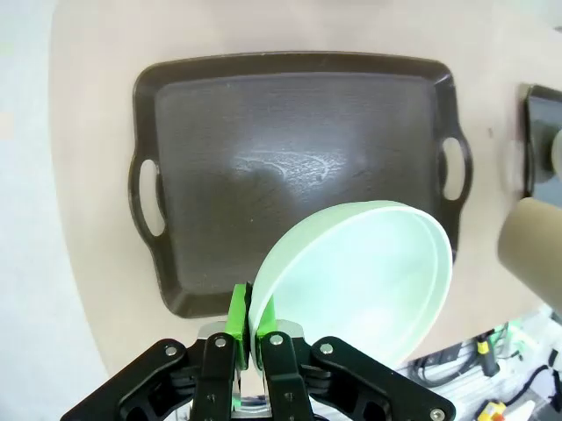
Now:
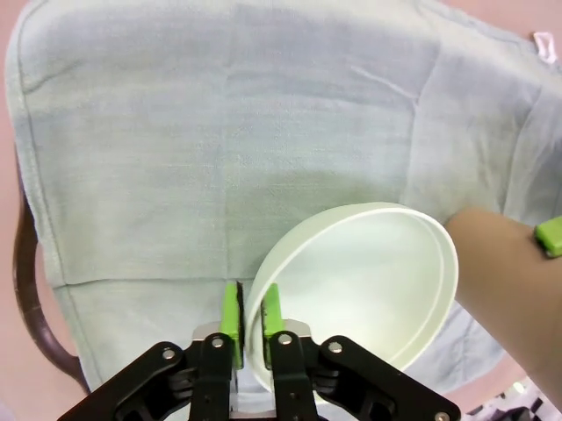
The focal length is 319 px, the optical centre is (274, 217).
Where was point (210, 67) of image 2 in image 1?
[218, 83]
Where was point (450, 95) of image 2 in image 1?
[339, 77]
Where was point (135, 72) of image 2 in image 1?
[186, 88]
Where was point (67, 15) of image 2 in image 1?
[155, 65]
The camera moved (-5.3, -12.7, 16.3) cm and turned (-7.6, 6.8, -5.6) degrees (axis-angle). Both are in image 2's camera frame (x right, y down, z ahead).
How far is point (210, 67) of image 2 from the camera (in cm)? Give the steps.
In image 1: (218, 83)
Lens distortion: too large to triangulate
Depth ≈ 13.1 cm
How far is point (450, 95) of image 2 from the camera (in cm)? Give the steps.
In image 1: (339, 77)
Lens distortion: too large to triangulate
Depth ≈ 16.3 cm
